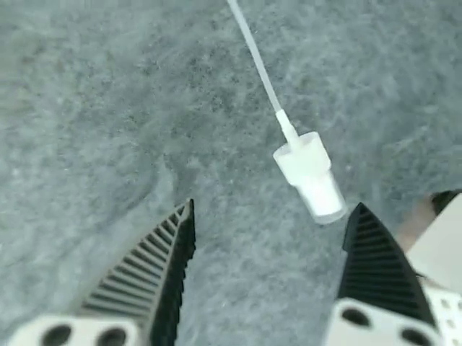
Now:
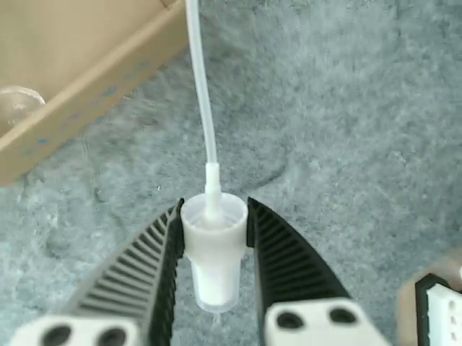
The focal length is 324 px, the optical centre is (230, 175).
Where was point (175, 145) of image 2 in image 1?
[10, 185]
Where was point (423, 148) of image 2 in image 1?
[322, 111]
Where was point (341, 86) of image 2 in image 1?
[198, 59]
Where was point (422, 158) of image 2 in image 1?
[324, 124]
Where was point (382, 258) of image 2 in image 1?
[309, 259]
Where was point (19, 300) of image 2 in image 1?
out of view
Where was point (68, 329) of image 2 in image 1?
on the gripper
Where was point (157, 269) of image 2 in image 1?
on the gripper
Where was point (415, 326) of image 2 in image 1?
hidden
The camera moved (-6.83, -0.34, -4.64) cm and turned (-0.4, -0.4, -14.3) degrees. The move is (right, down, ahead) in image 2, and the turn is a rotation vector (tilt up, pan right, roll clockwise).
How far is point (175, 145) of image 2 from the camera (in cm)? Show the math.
Same point in image 1: (10, 185)
Lens distortion: small
With the camera's turn undone = (10, 185) rotated by (0.4, 0.4, 14.3) degrees = (18, 129)
Parallax in x = 18 - 175 = -157 px
Pixels from centre = 18 - 230 = -212 px
Depth = (focal length * move right - pixels from centre * move ahead) / parallax = (324 * (-6.83) - (-212) * (-4.64)) / (-157) = (-2212.92 - 983.68) / (-157) = -3196.6 / (-157) = 20.4 cm
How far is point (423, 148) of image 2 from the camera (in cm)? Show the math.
Same point in image 1: (322, 111)
Lens distortion: small
With the camera's turn undone = (322, 111) rotated by (0.4, 0.4, 14.3) degrees = (338, 134)
Parallax in x = 338 - 423 = -85 px
Pixels from centre = 338 - 230 = 108 px
Depth = (focal length * move right - pixels from centre * move ahead) / parallax = (324 * (-6.83) - 108 * (-4.64)) / (-85) = (-2212.92 - (-501.12)) / (-85) = -1711.8 / (-85) = 20.1 cm
